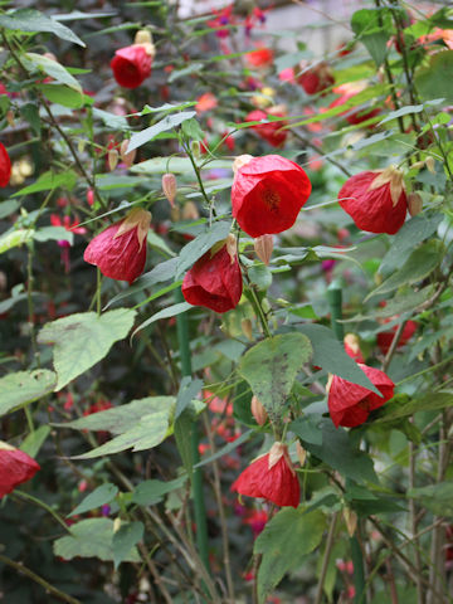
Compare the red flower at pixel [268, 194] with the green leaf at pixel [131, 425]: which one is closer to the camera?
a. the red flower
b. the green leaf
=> a
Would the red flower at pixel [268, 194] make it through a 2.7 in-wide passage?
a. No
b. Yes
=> b
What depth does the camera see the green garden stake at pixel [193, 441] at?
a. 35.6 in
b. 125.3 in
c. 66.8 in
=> a
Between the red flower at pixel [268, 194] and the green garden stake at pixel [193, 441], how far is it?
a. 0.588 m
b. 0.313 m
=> b
